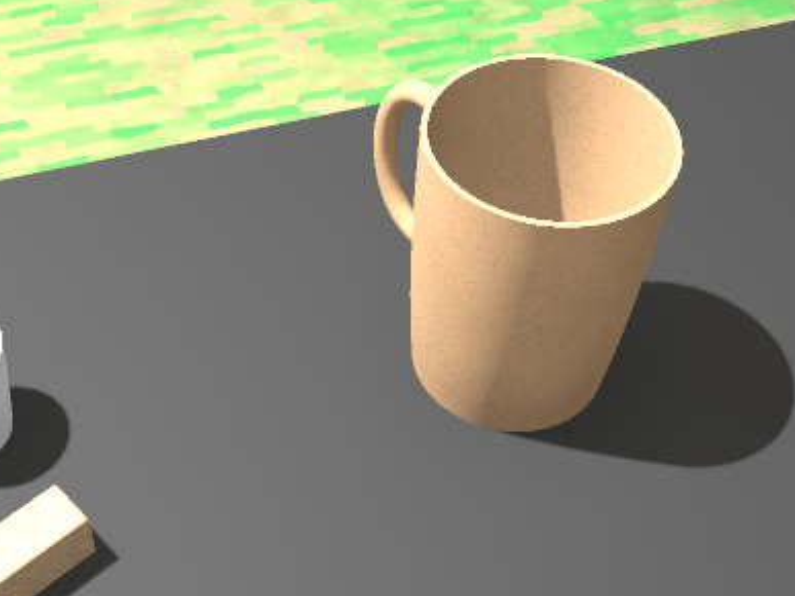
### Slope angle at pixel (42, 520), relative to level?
About 0°

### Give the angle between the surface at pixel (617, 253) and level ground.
About 89°

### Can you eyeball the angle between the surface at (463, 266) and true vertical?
About 1°

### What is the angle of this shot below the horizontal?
About 48°

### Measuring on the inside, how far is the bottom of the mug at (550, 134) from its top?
About 116mm

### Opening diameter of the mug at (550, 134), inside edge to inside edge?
About 87mm

